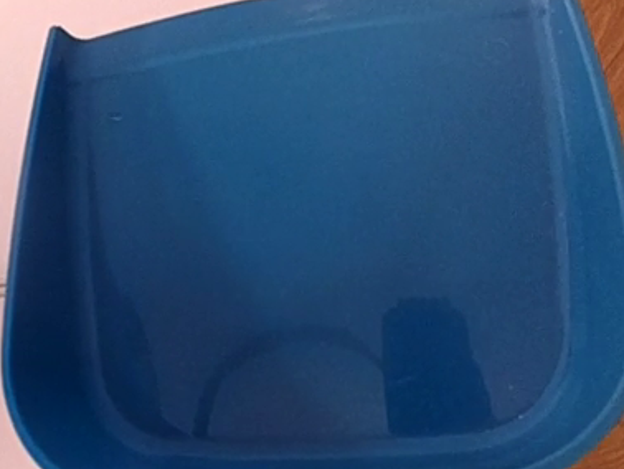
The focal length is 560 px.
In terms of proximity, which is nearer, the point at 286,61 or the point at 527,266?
the point at 527,266

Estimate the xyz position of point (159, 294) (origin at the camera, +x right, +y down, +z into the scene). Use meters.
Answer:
(-0.032, 0.012, 0.114)

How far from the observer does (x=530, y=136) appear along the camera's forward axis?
0.354 ft

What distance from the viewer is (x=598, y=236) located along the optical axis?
89 mm

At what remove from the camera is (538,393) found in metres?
0.095

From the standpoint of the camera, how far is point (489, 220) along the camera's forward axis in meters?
0.106

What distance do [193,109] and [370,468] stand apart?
0.085m

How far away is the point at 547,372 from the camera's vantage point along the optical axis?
3.79 inches

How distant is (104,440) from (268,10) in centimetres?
10.2

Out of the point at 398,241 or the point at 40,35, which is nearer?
the point at 398,241

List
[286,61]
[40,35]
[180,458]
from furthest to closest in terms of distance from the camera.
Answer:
[40,35]
[286,61]
[180,458]

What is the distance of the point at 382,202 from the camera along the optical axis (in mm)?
111

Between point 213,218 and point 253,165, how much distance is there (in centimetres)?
1.4

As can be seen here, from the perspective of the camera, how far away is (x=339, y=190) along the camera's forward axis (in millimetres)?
113

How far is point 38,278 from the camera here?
4.19 inches

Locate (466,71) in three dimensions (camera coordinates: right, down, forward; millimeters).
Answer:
(33, -35, 114)

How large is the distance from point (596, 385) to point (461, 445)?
0.027 m

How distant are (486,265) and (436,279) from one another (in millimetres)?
10

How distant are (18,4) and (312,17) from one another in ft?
1.656

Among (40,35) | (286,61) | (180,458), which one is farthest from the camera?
(40,35)

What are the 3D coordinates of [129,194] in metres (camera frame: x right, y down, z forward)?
(-0.041, -0.009, 0.121)

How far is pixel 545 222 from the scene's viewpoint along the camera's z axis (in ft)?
0.339
